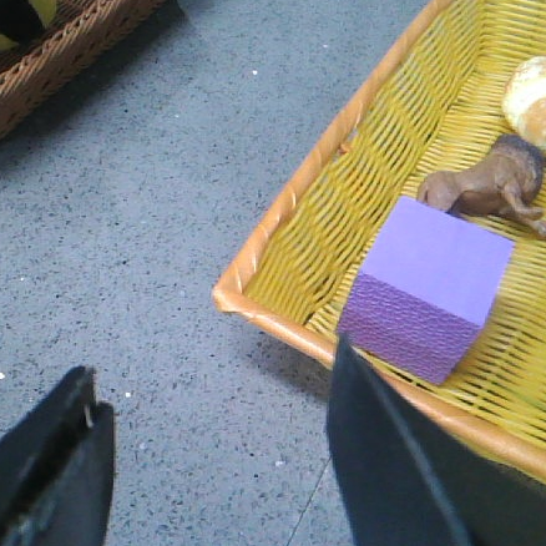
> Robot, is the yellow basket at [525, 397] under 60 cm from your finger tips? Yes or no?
yes
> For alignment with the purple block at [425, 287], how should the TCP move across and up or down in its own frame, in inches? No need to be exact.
right by 4 in, then down by 2 in
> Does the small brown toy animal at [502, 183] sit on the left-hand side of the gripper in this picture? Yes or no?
no
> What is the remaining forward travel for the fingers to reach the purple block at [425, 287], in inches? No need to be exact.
6 in
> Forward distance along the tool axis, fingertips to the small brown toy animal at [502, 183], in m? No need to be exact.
0.27 m
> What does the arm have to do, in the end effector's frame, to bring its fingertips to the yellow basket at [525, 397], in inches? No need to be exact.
right by 6 in, then down by 5 in, then forward by 7 in
